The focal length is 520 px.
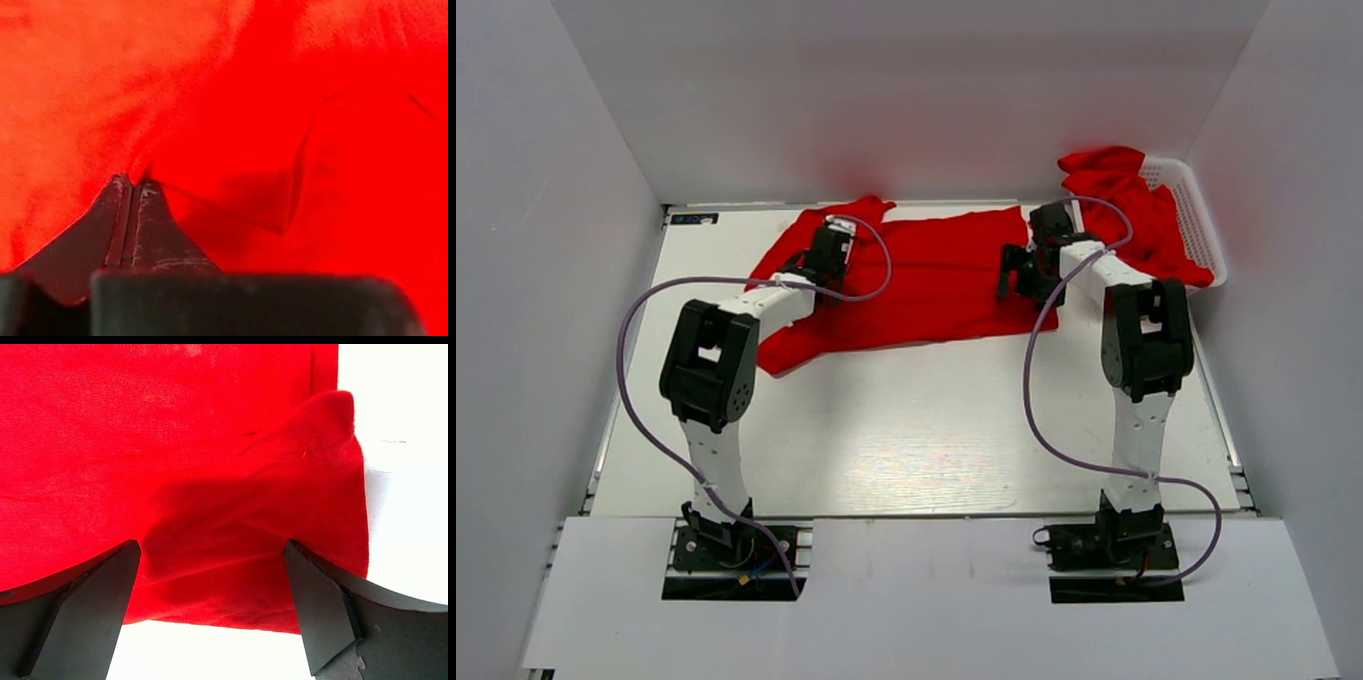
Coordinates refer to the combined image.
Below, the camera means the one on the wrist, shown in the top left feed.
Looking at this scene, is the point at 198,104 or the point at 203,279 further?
the point at 198,104

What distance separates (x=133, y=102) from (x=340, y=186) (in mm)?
76

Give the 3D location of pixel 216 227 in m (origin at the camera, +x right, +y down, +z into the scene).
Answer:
(-0.003, 0.021, 0.186)

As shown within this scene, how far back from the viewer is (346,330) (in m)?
0.035

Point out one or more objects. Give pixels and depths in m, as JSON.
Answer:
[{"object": "plain red cloth t-shirt", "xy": [204, 7], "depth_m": 0.175}]

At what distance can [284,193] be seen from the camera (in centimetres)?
17.7

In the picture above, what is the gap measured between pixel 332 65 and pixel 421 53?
0.026 m

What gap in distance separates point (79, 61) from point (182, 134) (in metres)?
0.048

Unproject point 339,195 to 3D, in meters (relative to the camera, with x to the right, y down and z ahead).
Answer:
(0.038, 0.009, 0.179)

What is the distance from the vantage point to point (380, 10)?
0.166m

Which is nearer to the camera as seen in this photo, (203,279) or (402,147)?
(203,279)

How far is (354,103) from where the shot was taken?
0.174 m

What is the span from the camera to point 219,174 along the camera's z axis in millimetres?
176

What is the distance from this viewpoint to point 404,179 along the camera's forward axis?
0.177 metres

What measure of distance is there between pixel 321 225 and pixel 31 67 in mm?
118

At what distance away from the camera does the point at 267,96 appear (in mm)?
175

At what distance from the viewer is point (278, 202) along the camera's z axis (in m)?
0.178
